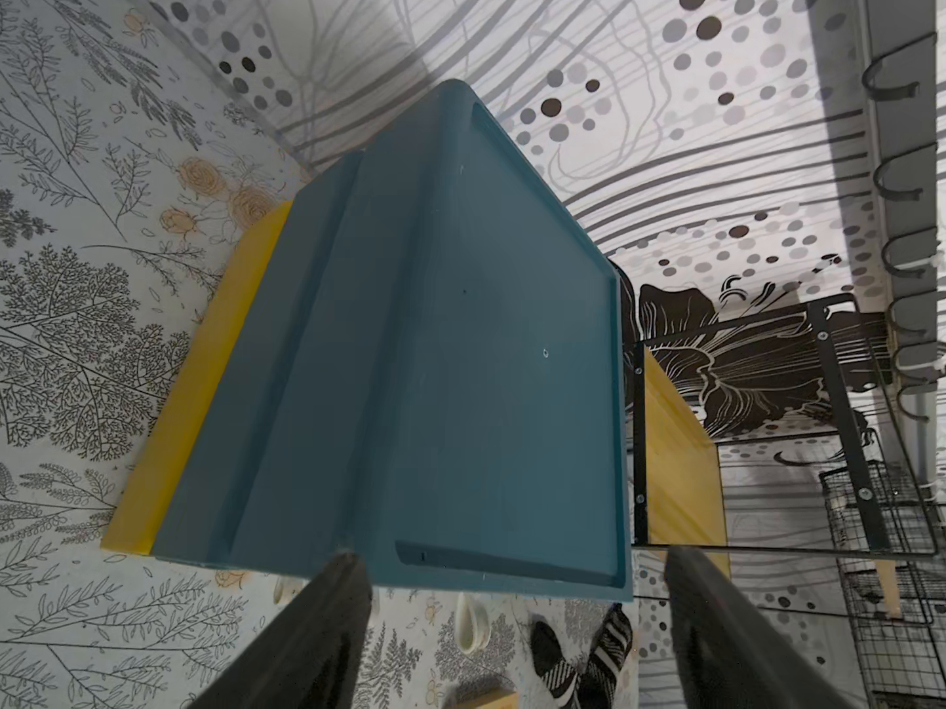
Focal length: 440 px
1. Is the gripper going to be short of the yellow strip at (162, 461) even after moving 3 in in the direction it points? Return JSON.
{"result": true}
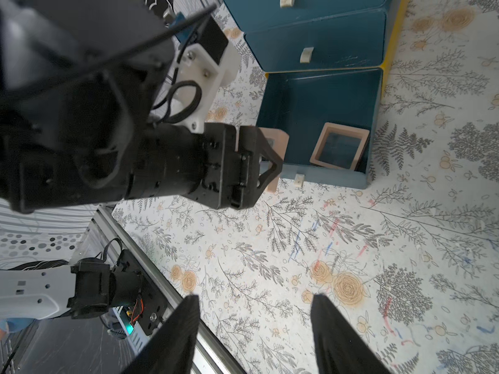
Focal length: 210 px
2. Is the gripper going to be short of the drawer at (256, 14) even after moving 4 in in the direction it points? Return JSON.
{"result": true}
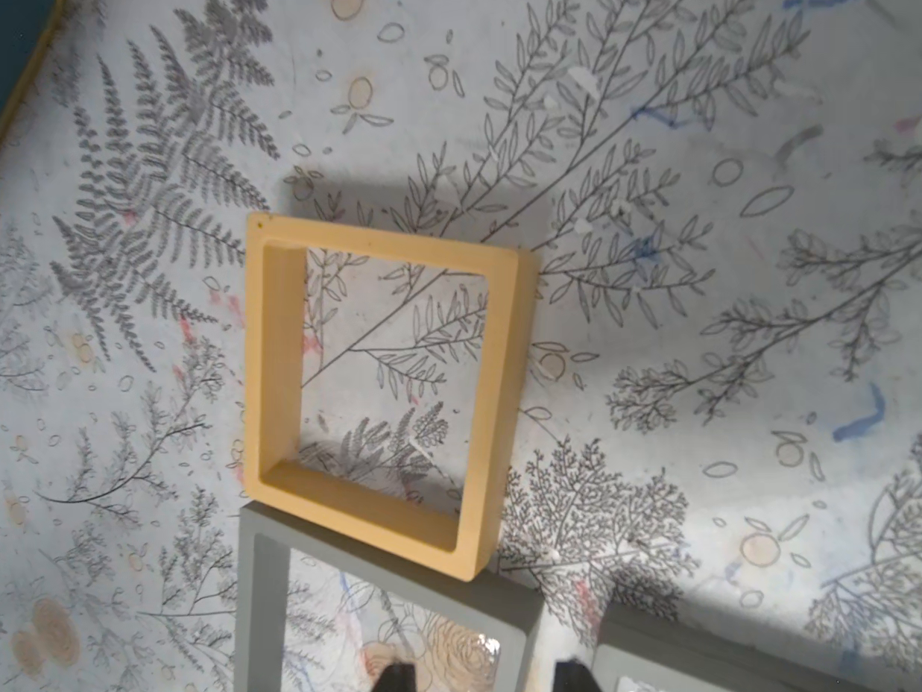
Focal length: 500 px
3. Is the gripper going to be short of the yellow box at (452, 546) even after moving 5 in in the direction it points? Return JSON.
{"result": false}
